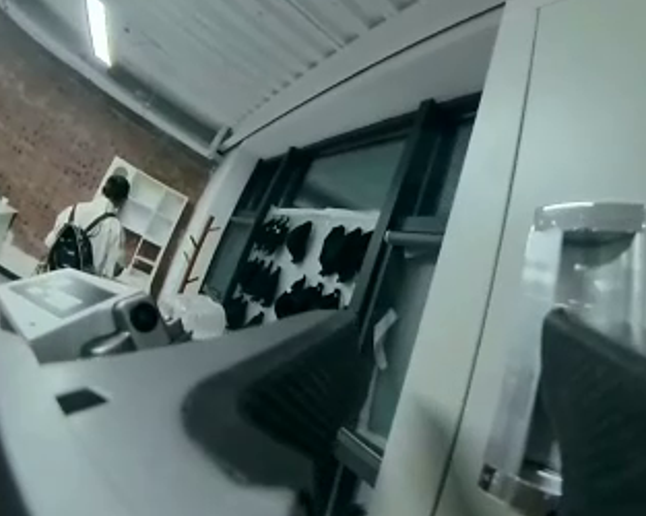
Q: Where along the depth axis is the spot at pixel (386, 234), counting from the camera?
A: Roughly 1.26 metres.
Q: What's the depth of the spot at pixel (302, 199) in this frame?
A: Looks like 2.56 metres.
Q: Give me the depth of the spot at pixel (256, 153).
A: 3.61 metres or so.
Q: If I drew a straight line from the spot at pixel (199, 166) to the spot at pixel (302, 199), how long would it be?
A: Roughly 2.49 metres.
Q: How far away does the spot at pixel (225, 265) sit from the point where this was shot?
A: Around 3.26 metres.
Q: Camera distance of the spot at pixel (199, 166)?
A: 4.36 metres or so.
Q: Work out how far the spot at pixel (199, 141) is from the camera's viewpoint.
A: That's 4.14 metres.
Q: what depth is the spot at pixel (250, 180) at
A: The depth is 3.70 metres.
